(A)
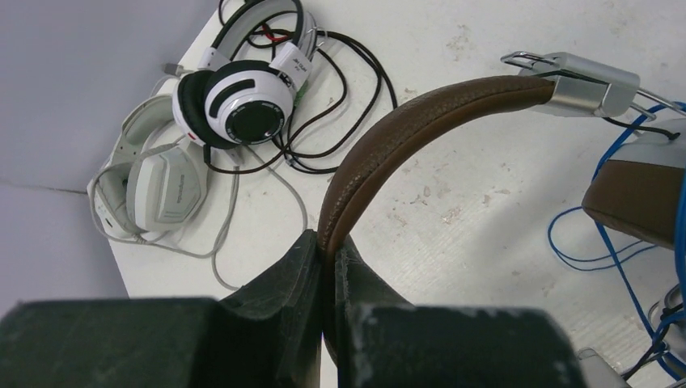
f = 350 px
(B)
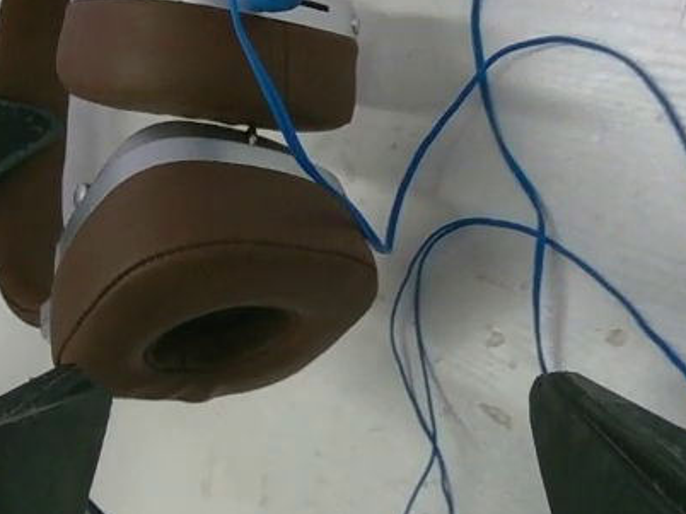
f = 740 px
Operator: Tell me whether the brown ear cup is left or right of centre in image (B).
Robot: left
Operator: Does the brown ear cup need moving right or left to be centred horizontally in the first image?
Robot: left
